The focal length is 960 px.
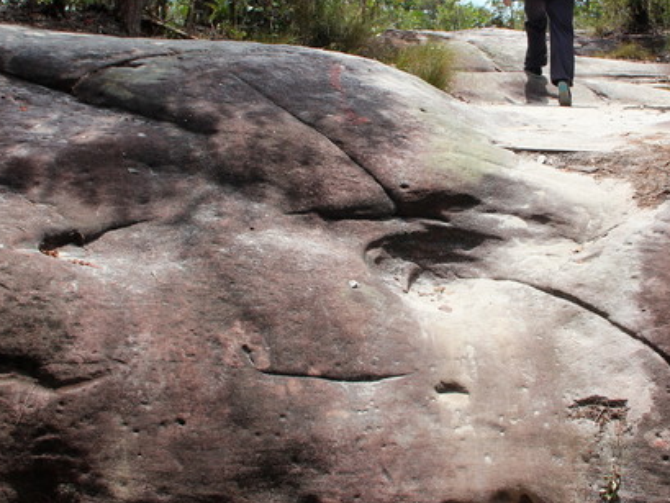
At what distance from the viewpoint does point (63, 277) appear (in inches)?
145

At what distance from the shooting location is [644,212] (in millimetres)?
4175

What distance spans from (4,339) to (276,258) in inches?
39.5

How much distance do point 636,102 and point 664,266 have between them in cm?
534

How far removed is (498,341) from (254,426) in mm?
968

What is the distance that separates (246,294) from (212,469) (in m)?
0.73

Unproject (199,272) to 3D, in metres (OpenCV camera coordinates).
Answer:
(-0.51, 0.08, 3.78)

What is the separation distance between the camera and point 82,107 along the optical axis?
468cm

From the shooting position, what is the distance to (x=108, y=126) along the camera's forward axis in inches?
178

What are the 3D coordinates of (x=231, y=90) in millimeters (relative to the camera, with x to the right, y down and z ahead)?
(-494, -785, 4796)

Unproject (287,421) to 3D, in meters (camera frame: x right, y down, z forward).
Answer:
(-0.15, 0.58, 3.35)

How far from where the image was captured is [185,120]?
15.0ft

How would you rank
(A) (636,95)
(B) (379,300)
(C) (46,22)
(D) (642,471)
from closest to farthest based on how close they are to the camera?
(D) (642,471) < (B) (379,300) < (C) (46,22) < (A) (636,95)

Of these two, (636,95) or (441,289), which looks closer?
(441,289)

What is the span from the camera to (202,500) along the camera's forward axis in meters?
3.18

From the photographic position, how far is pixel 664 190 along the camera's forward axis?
4.31 metres

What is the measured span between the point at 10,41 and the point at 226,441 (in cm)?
281

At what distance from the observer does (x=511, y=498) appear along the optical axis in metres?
3.22

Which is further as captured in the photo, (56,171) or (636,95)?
(636,95)

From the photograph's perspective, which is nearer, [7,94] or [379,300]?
[379,300]

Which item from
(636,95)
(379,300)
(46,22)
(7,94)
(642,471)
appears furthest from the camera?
(636,95)

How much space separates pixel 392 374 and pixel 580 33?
38.6 ft

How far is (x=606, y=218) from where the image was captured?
423 cm
